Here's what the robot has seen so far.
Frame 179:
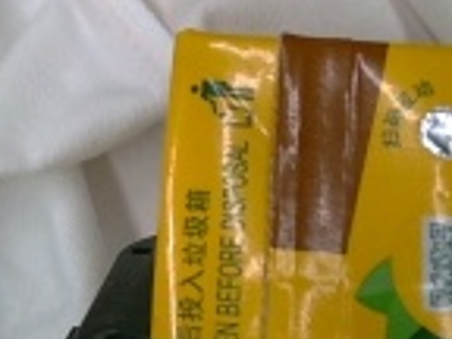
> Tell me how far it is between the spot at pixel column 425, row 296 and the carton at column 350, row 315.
Approximately 0.8 cm
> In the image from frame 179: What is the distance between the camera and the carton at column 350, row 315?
Approximately 7.2 cm
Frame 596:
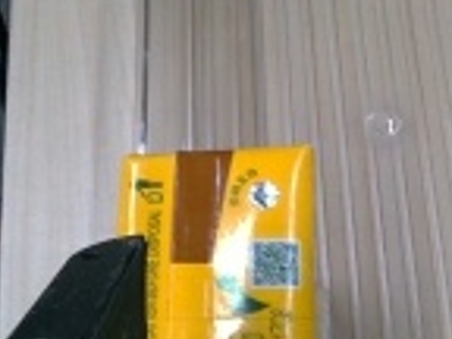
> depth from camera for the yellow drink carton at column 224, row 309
Approximately 12.7 cm
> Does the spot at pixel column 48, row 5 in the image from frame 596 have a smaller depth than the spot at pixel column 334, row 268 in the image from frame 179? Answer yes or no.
No
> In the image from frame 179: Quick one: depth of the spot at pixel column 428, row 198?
Approximately 7.5 cm
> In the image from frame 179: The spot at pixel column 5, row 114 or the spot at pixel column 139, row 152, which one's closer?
The spot at pixel column 5, row 114
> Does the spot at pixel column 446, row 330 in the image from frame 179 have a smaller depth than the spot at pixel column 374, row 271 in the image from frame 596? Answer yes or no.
Yes
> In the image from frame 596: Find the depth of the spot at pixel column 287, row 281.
Approximately 12.8 cm
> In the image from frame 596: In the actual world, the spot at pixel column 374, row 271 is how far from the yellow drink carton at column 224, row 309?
Approximately 13.0 cm
